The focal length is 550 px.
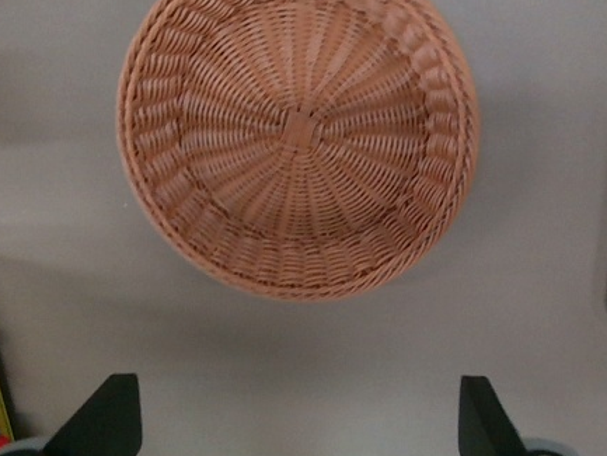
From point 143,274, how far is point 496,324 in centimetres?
36.3

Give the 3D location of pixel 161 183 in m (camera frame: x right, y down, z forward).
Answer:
(-0.123, -0.040, 0.483)

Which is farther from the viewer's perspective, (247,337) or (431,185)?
(247,337)

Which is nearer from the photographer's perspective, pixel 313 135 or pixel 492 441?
pixel 492 441

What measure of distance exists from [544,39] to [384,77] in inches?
5.41

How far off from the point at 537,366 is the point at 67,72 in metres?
0.540

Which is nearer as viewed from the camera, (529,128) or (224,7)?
(224,7)

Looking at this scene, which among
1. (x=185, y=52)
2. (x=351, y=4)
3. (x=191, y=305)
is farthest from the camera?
(x=191, y=305)

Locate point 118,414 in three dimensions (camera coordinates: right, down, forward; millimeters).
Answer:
(-46, 46, 140)

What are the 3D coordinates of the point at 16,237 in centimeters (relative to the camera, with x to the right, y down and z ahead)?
(-28.8, 0.9, 56.8)

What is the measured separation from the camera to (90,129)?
0.514 m

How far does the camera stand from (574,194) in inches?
18.94

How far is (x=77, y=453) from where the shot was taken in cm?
12.0

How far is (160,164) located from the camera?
0.481m

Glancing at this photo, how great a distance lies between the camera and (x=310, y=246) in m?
0.513

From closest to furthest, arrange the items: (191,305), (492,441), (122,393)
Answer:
(492,441)
(122,393)
(191,305)

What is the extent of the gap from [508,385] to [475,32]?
1.189ft

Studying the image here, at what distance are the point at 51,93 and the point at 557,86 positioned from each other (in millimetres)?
449

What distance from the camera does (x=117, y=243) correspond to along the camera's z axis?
21.91 inches

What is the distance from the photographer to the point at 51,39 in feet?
1.593

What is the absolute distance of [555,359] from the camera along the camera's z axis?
0.550m

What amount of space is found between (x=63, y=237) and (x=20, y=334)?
13.6 centimetres

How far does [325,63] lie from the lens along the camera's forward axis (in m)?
0.452
